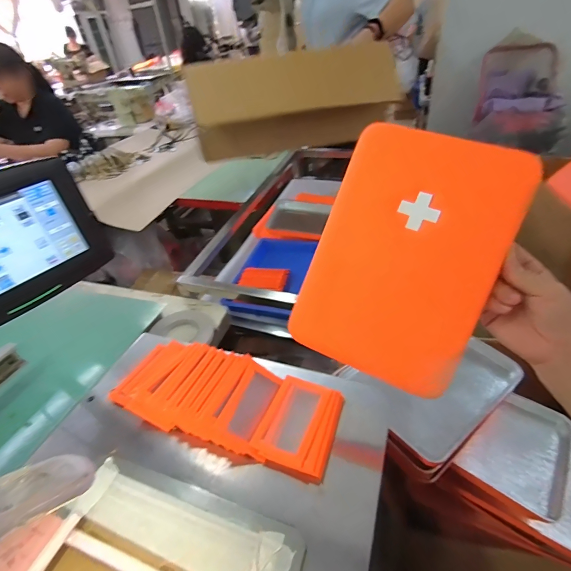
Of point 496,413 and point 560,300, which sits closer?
point 560,300

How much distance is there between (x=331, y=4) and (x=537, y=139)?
0.849 m

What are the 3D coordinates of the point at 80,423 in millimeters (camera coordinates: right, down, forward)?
(-406, 274, 679)

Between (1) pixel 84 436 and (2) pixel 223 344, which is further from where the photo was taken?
(2) pixel 223 344

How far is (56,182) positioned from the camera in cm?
38.5

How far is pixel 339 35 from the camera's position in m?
1.233

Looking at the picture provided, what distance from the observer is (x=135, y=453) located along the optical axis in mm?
620

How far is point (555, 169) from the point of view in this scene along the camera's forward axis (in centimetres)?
115.1

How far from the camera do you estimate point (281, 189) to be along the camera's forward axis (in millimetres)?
1325

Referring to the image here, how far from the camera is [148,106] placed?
2029 millimetres

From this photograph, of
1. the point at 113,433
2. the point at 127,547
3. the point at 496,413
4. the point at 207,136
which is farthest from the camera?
the point at 207,136

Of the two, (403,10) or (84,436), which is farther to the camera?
(403,10)

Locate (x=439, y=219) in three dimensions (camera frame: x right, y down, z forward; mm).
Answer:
(151, -65, 346)

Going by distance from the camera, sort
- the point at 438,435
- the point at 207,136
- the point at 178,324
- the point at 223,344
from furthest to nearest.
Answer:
the point at 223,344 > the point at 207,136 > the point at 178,324 > the point at 438,435

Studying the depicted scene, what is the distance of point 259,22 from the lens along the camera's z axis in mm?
1376

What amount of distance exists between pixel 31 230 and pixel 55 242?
0.025 metres

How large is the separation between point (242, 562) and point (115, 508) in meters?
0.146

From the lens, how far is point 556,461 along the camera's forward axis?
505 mm

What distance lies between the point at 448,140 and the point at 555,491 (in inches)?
18.91

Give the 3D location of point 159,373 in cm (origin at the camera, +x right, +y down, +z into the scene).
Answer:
(-16.7, 11.6, 45.7)

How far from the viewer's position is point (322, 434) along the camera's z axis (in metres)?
0.393

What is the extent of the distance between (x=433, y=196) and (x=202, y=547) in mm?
401

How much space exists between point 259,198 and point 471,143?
84.2 cm
